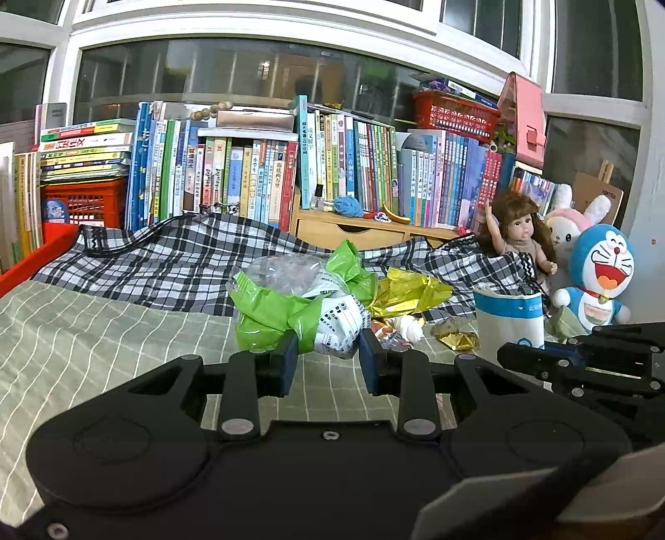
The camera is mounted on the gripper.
Where along the depth axis is the doll at (522, 239), counting from the camera?
Answer:
593 mm
Check: the green bag at (291, 310) nearer than 100 mm to camera? (yes/no)
Answer:
No
Estimate depth: the gold scrap at (457, 339).
Answer:
400 mm
Is the gold wrapper at (410, 291) in front of the spot at (437, 150), as seen from the camera? (yes/no)
Answer:
Yes
